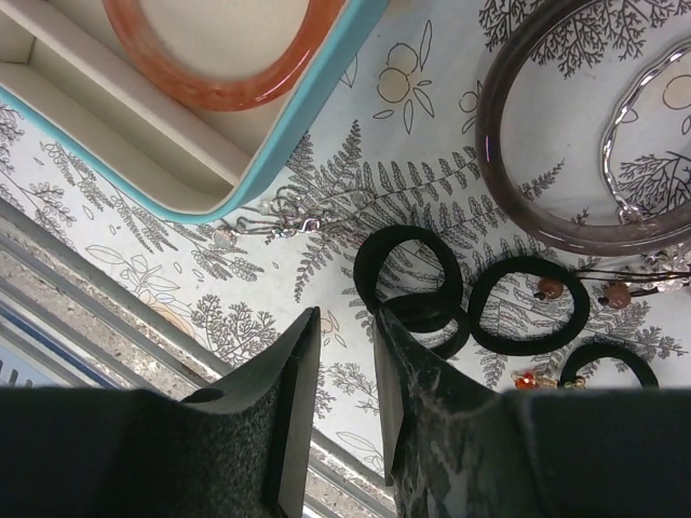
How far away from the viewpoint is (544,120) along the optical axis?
0.419 feet

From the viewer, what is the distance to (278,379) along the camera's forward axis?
8.4 centimetres

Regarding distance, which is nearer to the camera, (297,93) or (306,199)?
(297,93)

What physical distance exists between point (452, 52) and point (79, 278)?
198mm

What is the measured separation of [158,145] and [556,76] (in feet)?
0.407

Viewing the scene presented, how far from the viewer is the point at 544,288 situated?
0.476 feet

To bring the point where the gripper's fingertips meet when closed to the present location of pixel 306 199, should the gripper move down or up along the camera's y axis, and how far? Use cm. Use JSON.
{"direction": "up", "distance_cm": 4.3}

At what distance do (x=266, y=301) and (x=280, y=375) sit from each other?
0.102 m

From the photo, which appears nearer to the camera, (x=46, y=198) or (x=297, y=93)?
(x=297, y=93)

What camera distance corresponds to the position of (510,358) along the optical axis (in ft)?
0.547

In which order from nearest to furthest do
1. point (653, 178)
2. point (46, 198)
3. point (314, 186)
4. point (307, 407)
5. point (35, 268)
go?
point (307, 407), point (653, 178), point (314, 186), point (46, 198), point (35, 268)

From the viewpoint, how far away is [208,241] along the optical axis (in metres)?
0.179

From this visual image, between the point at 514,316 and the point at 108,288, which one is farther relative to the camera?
the point at 108,288

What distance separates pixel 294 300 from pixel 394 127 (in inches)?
3.26

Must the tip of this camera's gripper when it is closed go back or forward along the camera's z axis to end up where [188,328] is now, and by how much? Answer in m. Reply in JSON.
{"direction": "forward", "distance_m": 0.056}

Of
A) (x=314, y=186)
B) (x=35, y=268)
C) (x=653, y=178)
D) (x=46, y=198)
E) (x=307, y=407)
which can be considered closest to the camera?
(x=307, y=407)

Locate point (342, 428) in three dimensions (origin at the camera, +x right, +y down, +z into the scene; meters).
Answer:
(-0.003, 0.081, 0.208)

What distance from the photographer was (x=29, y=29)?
0.393 feet

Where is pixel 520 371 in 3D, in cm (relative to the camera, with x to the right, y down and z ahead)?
(6.8, 4.3, 16.8)

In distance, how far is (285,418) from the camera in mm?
71

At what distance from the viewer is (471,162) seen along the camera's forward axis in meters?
0.139

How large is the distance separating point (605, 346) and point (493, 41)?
0.365 ft

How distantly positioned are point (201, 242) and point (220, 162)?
6.6cm

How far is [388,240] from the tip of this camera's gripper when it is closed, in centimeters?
3.1

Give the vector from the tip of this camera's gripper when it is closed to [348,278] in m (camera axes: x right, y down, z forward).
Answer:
(0.000, -0.013, 0.021)

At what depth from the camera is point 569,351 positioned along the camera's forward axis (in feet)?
0.519

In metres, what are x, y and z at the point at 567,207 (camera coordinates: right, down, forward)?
(0.071, -0.018, 0.137)
